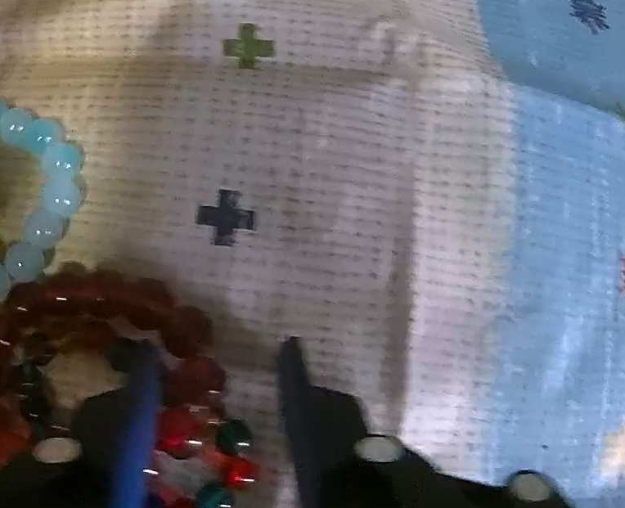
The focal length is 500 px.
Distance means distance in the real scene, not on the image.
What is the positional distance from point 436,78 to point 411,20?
2.5cm

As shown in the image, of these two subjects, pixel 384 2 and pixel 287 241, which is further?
pixel 384 2

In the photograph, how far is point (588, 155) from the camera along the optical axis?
0.154 m

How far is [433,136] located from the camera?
0.149 meters

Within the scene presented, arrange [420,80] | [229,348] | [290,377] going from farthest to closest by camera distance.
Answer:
[420,80], [229,348], [290,377]

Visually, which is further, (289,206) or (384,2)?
(384,2)

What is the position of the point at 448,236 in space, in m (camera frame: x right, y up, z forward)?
(0.040, 0.005, 0.142)

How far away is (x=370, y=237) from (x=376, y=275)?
0.011m

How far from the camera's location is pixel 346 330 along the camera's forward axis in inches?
5.25

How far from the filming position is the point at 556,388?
13.8 centimetres

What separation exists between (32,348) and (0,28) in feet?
0.386

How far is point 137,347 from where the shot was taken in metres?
0.121

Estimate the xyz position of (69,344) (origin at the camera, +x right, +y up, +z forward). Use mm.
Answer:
(-66, -26, 126)

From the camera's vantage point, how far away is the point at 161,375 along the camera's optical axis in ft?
0.391

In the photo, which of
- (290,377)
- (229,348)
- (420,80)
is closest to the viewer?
(290,377)

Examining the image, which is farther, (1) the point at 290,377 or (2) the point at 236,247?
(2) the point at 236,247

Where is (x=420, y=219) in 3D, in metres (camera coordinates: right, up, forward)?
(0.031, 0.010, 0.143)

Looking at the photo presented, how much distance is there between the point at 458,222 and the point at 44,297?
119 mm

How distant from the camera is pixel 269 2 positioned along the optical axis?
0.154m

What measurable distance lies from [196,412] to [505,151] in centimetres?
11.8

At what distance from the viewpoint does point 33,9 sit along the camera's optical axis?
0.147m

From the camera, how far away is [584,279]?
14.6cm
